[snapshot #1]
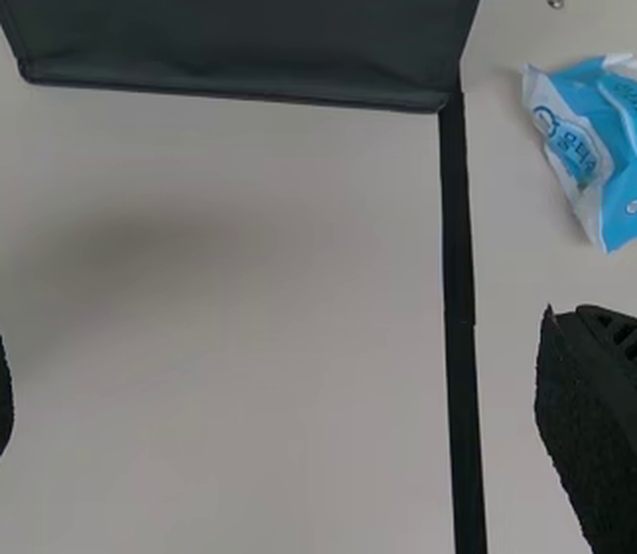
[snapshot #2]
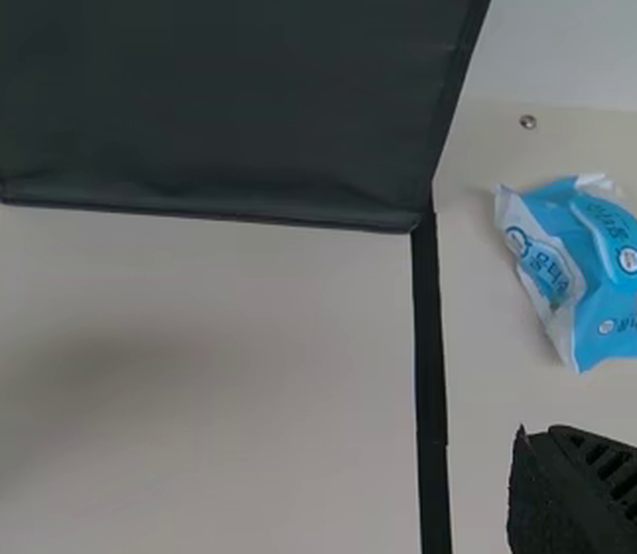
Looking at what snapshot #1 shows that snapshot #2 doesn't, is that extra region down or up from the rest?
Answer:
down
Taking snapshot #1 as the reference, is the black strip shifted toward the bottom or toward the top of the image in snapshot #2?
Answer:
toward the bottom
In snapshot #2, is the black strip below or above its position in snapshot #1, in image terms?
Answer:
below
